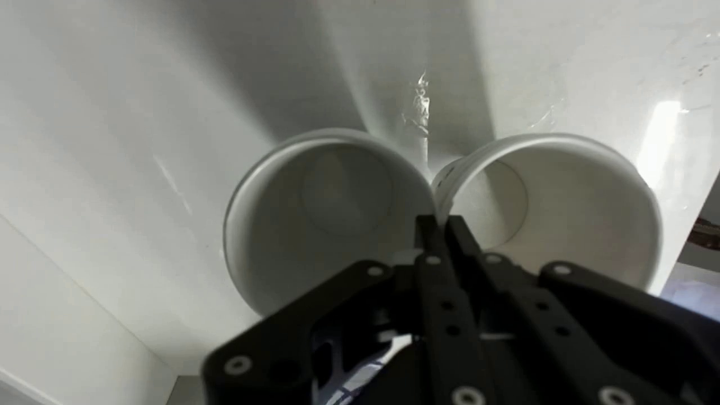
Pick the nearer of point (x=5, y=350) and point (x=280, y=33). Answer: point (x=280, y=33)
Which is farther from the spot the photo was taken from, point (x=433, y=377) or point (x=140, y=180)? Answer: point (x=140, y=180)
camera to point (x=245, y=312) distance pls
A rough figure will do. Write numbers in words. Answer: forty-six centimetres
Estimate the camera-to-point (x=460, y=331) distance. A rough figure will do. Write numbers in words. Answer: nine centimetres
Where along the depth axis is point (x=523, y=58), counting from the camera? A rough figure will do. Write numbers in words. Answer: twenty-four centimetres
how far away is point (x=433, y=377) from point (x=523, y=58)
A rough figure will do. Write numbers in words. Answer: twenty-two centimetres
